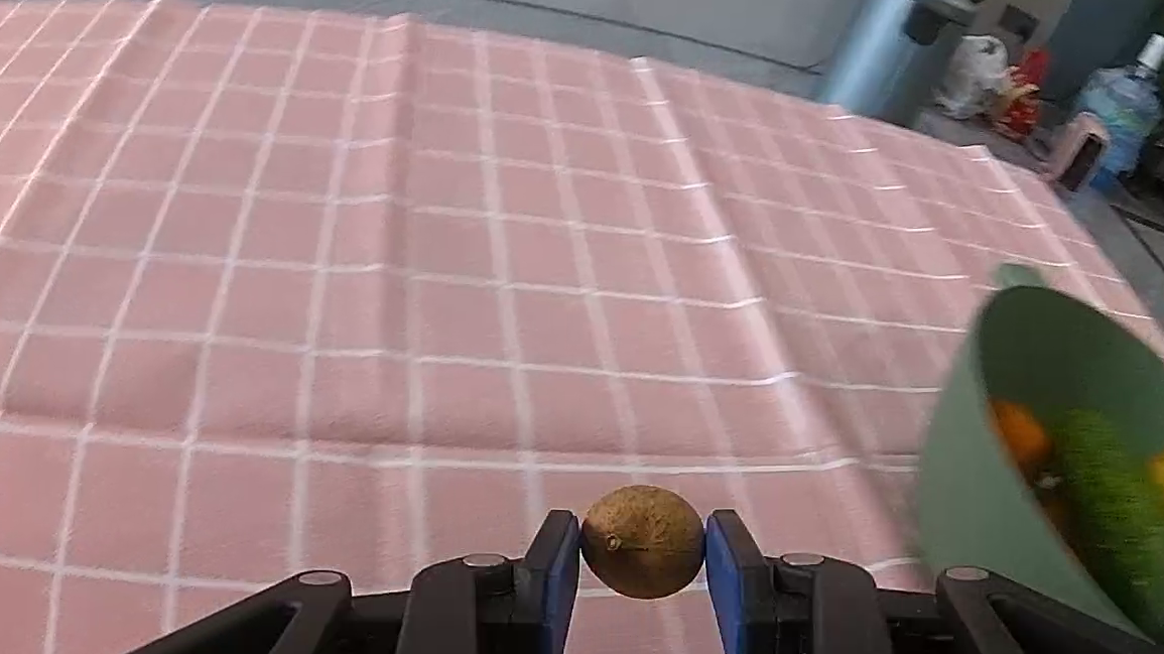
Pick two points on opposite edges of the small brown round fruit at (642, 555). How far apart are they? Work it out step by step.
Actual span ≈ 2.4 cm
Edges: (642, 485), (642, 599)
Span in the image = 599 − 485 = 114 px
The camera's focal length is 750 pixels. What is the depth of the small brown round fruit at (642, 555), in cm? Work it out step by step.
Distance = focal length × actual span / span in the image = 750 × 2.4 / 114 = 15.8 cm
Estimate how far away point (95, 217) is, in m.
0.266
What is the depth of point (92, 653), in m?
0.161
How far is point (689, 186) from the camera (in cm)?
43.3
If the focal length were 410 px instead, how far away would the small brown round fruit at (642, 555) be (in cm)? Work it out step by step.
Distance = focal length × actual span / span in the image = 410 × 2.4 / 114 = 8.6 cm
